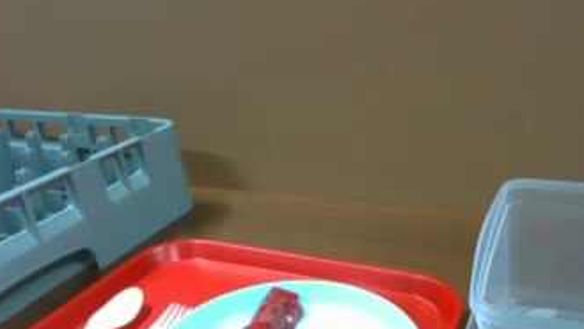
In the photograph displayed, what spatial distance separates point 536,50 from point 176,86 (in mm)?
406

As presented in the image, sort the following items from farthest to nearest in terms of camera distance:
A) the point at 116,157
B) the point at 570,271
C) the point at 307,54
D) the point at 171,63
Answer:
1. the point at 171,63
2. the point at 307,54
3. the point at 116,157
4. the point at 570,271

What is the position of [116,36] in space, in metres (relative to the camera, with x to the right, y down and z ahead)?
(-0.206, -0.149, 0.723)

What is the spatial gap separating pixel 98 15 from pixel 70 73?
9.4 cm

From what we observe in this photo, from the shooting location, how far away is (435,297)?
17.32 inches

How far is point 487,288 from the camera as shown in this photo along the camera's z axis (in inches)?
11.35

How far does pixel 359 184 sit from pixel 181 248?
21.5cm

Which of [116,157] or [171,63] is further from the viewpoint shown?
[171,63]

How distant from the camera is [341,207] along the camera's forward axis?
0.638 metres

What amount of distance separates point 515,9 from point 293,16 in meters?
0.223

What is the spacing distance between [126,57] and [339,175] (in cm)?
29.5

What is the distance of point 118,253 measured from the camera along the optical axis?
56.9cm

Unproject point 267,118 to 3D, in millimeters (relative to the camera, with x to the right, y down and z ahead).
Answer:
(-27, -51, 674)

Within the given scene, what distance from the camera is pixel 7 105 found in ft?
2.745

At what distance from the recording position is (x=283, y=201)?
0.669 metres

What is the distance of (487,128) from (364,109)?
130 millimetres

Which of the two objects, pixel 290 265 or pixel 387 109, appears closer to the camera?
pixel 290 265

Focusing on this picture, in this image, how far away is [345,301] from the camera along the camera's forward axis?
1.416ft

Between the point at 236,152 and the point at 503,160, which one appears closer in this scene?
the point at 503,160

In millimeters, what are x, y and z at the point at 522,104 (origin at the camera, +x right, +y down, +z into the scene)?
(225, -59, 551)

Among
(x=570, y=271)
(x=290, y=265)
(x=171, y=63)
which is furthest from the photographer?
(x=171, y=63)

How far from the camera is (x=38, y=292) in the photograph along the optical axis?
0.497m

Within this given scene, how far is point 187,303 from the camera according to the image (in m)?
0.476
